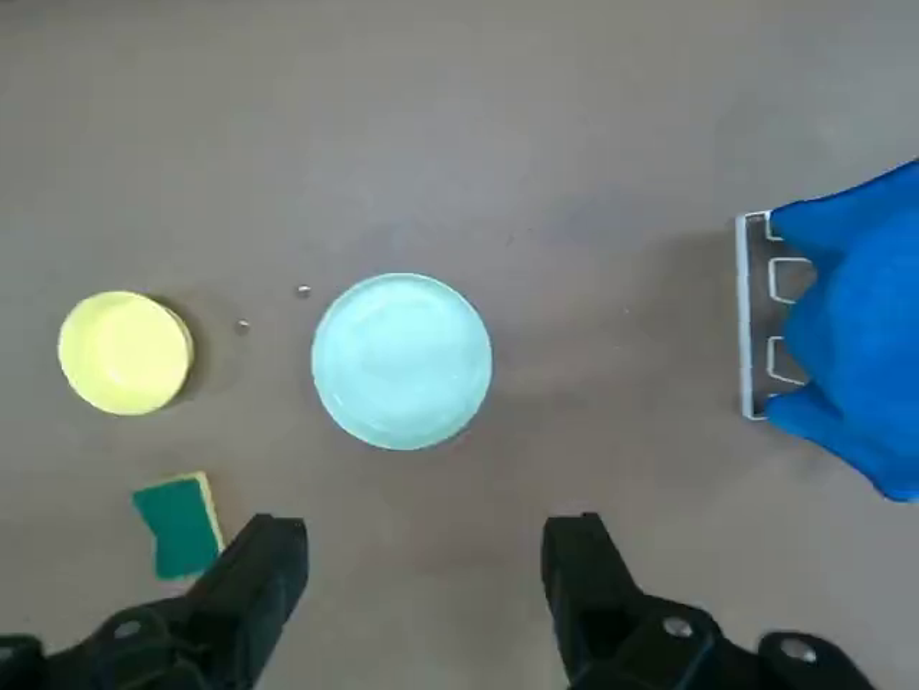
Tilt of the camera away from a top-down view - 8°
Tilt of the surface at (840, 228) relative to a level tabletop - 70°
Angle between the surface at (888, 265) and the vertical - 54°
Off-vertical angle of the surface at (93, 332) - 35°
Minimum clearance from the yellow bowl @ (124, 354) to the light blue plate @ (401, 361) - 11 cm
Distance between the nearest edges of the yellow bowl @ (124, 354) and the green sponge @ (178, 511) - 7 cm
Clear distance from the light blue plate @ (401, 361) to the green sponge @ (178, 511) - 15 cm
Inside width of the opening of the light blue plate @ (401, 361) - 17 cm
